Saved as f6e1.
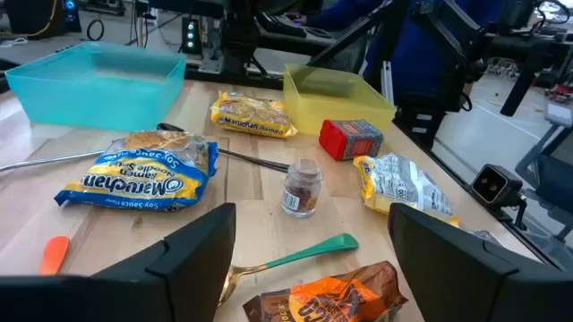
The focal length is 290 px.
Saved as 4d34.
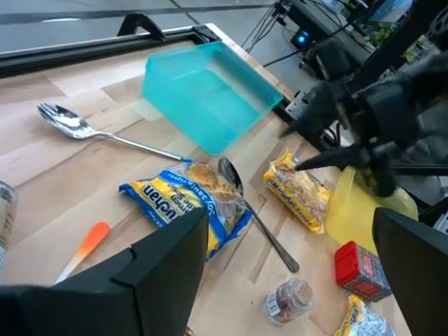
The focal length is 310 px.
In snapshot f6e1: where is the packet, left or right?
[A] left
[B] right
[A] left
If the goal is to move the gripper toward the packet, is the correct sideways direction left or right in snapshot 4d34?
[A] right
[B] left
[A] right
